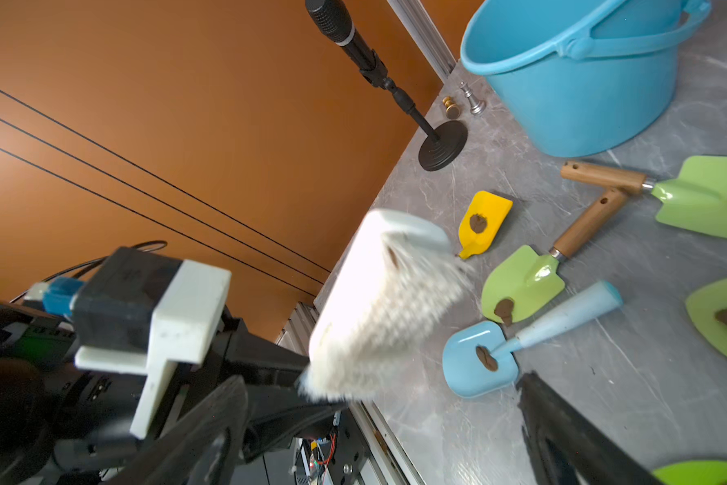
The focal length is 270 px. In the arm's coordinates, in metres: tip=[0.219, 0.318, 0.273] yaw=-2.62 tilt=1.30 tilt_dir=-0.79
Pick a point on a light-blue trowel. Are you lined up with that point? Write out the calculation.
Light-blue trowel: pixel (478, 359)
Where the gripper would land if it went straight down: (590, 459)
Error right in the picture: about -0.078 m
Error up in the picture: about 0.093 m
Picture right, in the arm's axes = (cos(yaw), sin(yaw)) = (cos(-2.62), sin(-2.62)) = (-0.867, -0.498)
Picture up, in the arm's axes = (-sin(yaw), cos(yaw)) = (0.498, -0.867)
Move = error right * picture right + error up * picture up = -0.078 * (-0.867, -0.498) + 0.093 * (0.498, -0.867) = (0.114, -0.042) m
Goal = tip + move = (0.219, 0.318) + (0.114, -0.042) = (0.333, 0.276) m
Length of the move = sqrt(0.114^2 + (-0.042)^2) = 0.121 m
Lined up (within 0.02 m)? 0.121 >= 0.02, so no
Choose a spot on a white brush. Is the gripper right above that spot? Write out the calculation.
White brush: pixel (382, 300)
Where the gripper would land if it went straight down: (590, 459)
Error right in the picture: about 0.015 m (as if seen from straight overhead; perspective puts the point's pixel left of the landing spot)
Error up in the picture: about 0.019 m
Picture right, in the arm's axes = (cos(yaw), sin(yaw)) = (cos(-2.62), sin(-2.62)) = (-0.867, -0.498)
Picture up, in the arm's axes = (-sin(yaw), cos(yaw)) = (0.498, -0.867)
Move = error right * picture right + error up * picture up = 0.015 * (-0.867, -0.498) + 0.019 * (0.498, -0.867) = (-0.004, -0.024) m
Goal = tip + move = (0.219, 0.318) + (-0.004, -0.024) = (0.215, 0.294) m
Length of the move = sqrt((-0.004)^2 + (-0.024)^2) = 0.024 m
Lined up (within 0.02 m)? 0.024 >= 0.02, so no
